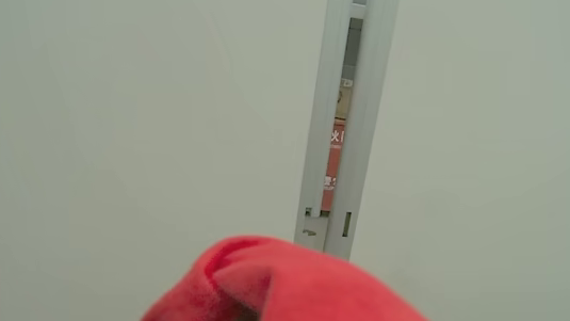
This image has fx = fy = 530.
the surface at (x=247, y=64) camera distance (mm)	639
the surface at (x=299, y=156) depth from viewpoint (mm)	677
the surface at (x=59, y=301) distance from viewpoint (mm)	620
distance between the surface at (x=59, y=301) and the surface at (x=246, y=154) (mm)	296
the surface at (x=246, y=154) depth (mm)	657
